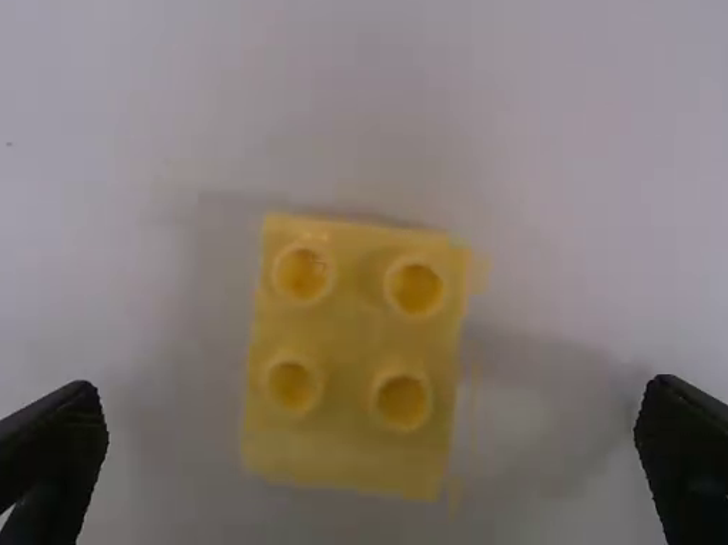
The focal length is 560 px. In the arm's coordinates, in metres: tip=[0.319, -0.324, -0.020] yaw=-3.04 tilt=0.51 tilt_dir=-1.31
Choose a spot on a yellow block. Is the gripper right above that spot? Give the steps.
Yellow block: at (349, 357)
Going straight down, the gripper lands at: (377, 394)
Gap right in the picture ≈ -0.003 m
Gap up in the picture ≈ 0.010 m
Picture right, in the arm's axes = (cos(yaw), sin(yaw)) = (cos(-3.04), sin(-3.04)) = (-0.995, -0.101)
Picture up, in the arm's axes = (-sin(yaw), cos(yaw)) = (0.101, -0.995)
Move = gap right × picture right + gap up × picture up = -0.003 × (-0.995, -0.101) + 0.010 × (0.101, -0.995) = (0.004, -0.010) m
Target = tip + move = (0.319, -0.324) + (0.004, -0.010) = (0.323, -0.334) m
Distance to move = √(0.004² + (-0.010)²) = 0.011 m
Lined up (within 0.02 m)? 0.011 < 0.02, so yes
